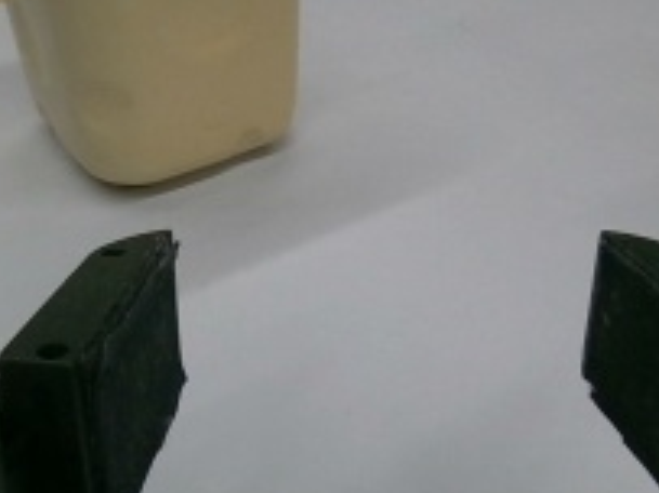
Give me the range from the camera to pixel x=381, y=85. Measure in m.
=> 0.312 m
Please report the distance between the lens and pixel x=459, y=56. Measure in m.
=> 0.338 m
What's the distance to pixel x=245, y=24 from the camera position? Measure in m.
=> 0.224 m
